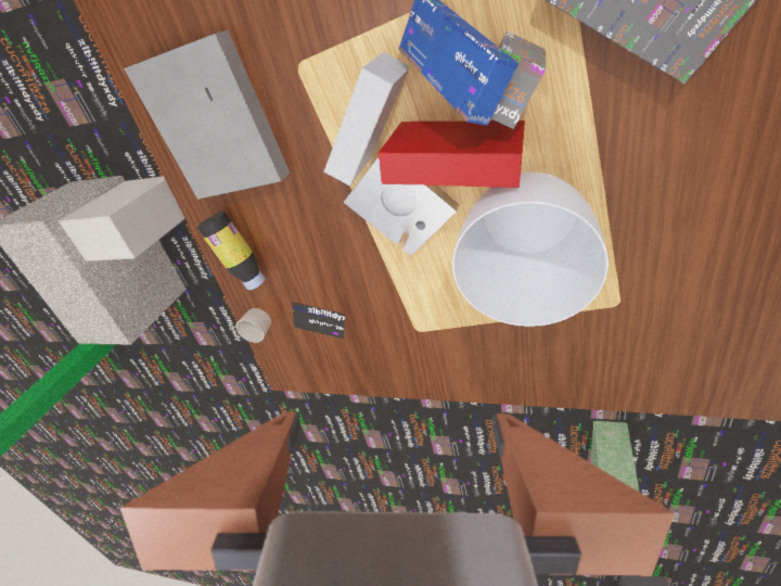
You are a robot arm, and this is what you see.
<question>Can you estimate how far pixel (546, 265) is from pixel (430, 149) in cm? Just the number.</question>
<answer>20.8</answer>
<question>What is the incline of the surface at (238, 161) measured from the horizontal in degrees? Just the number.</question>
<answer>0</answer>
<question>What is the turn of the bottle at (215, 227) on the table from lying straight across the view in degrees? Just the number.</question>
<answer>65</answer>
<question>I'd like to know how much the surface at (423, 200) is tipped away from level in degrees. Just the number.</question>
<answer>1</answer>
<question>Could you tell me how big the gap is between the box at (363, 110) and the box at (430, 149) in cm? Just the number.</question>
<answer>1.4</answer>
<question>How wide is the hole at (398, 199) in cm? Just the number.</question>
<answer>4.4</answer>
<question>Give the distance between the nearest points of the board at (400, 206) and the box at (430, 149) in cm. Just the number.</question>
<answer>0.7</answer>
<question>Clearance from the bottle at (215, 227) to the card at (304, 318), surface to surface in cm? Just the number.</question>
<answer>6.0</answer>
